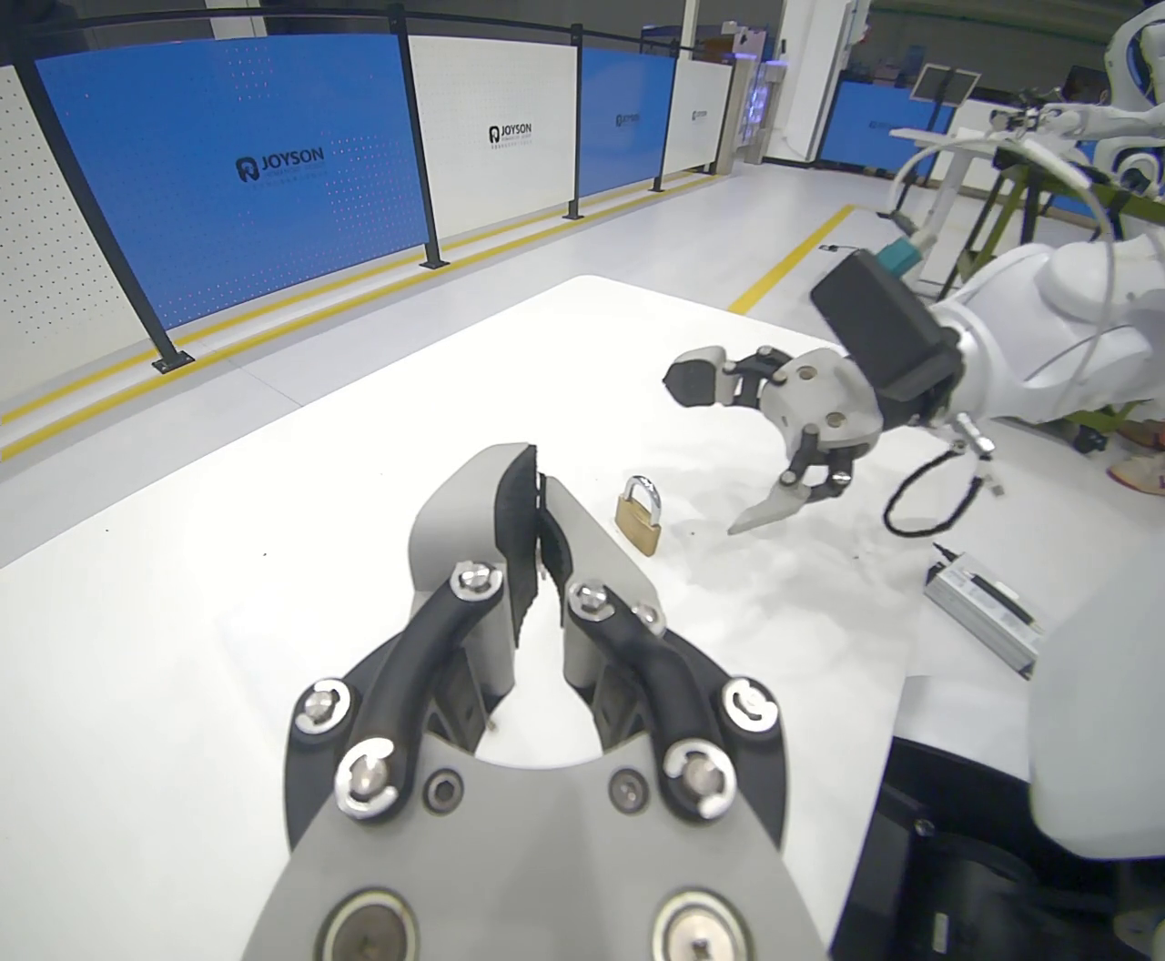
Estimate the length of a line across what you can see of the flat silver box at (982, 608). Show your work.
True size ≈ 12.7 cm
Opposite edges: (965, 629), (1003, 584)
Apparent size = √((1003 − 965)² + (629 − 584)²) = 59 px
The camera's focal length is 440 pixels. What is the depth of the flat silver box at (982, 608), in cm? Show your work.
Depth = focal length × true size ÷ apparent size = 440 × 12.7 ÷ 59 = 94.7 cm
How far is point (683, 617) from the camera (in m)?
0.307
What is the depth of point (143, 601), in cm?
31.0
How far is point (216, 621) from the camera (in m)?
0.301
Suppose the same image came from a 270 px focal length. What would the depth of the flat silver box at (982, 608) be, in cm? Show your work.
Depth = focal length × true size ÷ apparent size = 270 × 12.7 ÷ 59 = 58.1 cm
